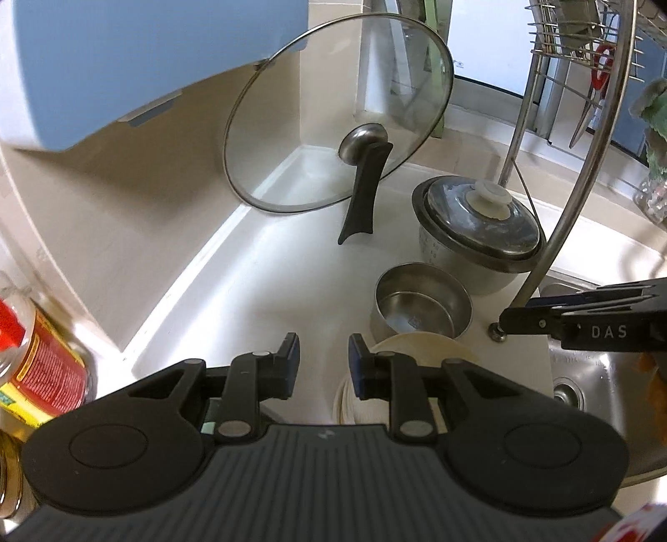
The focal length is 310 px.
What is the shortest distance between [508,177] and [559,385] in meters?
0.455

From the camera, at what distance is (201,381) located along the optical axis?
0.085 meters

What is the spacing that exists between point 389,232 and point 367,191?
102mm

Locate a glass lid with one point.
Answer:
(338, 113)

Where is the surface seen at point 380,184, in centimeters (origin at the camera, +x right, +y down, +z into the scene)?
(10.1, -15.2, 56.0)

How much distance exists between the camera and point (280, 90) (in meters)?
0.422

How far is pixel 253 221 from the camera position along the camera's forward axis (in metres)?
0.425

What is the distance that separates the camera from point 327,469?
1.93 inches

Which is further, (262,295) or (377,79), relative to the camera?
(377,79)

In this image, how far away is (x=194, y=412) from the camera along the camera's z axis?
73 mm

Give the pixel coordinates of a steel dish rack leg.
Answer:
(584, 167)

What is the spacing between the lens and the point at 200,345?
0.320 m

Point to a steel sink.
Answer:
(592, 375)

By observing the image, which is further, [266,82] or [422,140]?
[422,140]

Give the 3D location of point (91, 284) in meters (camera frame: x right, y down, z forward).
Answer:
(-0.185, 0.015, 0.196)

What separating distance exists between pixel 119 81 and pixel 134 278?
187 mm

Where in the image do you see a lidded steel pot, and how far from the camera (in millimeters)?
[480,234], 328 millimeters

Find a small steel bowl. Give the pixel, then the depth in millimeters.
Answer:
(423,307), 370 millimeters

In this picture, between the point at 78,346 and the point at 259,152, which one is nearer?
the point at 78,346

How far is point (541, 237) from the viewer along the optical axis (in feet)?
1.143

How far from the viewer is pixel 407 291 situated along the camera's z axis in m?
0.373

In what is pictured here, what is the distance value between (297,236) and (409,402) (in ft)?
1.308
